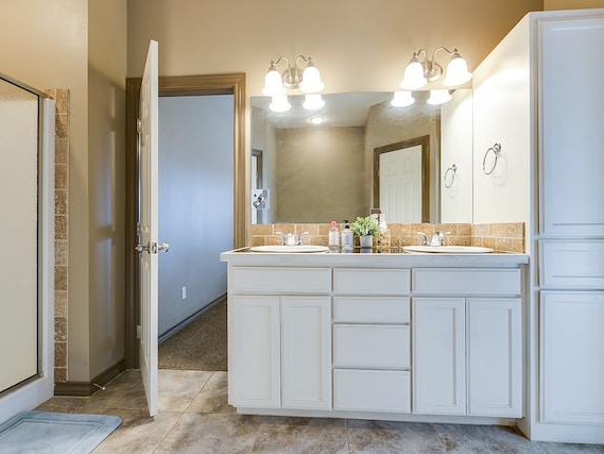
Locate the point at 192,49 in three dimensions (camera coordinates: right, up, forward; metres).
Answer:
(-0.73, 1.18, 2.26)

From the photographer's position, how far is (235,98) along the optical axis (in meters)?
2.24

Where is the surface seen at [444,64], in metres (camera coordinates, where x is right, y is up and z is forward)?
(0.89, 1.02, 2.13)

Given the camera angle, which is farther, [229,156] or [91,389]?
[229,156]

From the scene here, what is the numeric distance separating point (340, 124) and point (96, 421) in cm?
212

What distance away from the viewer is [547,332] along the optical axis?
1.51 metres

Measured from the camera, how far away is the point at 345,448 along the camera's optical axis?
150cm

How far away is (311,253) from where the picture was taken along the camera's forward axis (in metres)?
1.65

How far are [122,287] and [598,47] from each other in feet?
9.43

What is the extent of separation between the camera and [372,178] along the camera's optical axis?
220 cm

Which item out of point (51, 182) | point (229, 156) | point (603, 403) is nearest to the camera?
point (603, 403)

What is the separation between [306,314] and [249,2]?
2018 mm

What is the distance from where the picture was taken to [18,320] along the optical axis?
1757 mm

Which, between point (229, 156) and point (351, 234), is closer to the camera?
point (351, 234)

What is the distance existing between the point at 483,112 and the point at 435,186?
0.49 metres

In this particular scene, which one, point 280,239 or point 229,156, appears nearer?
point 280,239

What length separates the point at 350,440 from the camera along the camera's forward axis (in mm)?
1551

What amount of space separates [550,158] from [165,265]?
2735mm

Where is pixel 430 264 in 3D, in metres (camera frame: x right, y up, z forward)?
(0.59, -0.17, 1.57)

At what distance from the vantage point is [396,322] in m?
1.59

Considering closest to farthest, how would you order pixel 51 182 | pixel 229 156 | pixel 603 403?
1. pixel 603 403
2. pixel 51 182
3. pixel 229 156

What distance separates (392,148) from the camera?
2.19m

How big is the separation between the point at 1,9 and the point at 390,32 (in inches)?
91.2
